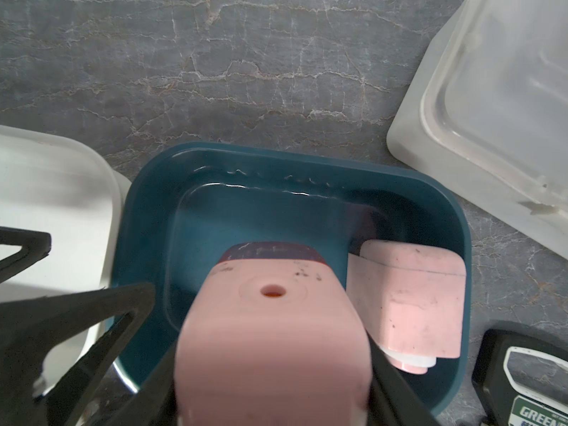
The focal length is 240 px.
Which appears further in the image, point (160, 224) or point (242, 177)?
point (242, 177)

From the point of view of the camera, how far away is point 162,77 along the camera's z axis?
22.5 cm

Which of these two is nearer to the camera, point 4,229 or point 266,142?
point 4,229

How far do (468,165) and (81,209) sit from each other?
0.33 meters

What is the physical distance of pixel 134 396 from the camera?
65 mm

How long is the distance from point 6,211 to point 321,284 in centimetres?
28.7

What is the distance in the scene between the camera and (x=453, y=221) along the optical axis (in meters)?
0.18

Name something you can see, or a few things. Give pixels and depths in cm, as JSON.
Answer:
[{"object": "black tape measure", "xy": [544, 383], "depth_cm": 25.2}, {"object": "pink pencil sharpener", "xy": [267, 331], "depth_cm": 7.2}]

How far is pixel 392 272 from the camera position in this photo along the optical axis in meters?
0.16

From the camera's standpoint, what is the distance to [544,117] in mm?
138

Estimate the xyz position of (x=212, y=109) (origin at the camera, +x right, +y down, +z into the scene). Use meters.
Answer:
(-0.071, -0.095, 0.229)

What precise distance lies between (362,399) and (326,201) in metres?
0.17

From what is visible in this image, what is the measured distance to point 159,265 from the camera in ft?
0.67

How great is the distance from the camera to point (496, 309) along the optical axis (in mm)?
251

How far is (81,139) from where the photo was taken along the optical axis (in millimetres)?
213

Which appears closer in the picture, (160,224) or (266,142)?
(160,224)

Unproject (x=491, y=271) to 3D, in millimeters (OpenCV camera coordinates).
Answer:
(207, 55, 252)
